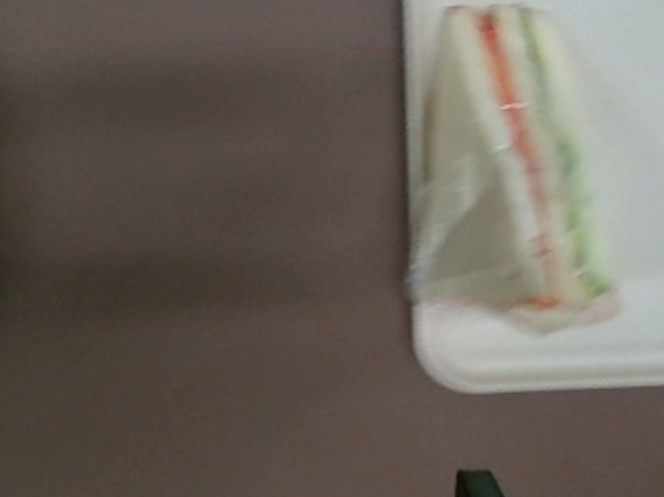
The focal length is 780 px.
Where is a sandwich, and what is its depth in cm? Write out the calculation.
Location: (506, 242)
Edges: (423, 168), (584, 168)
Size in the image = 584 - 423 = 161 px
Physical size ~ 7.8 cm
Depth = focal length * physical size / size in the image = 780 * 7.8 / 161 = 37.8 cm
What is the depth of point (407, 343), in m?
0.422
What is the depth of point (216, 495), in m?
0.454
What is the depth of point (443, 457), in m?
0.442
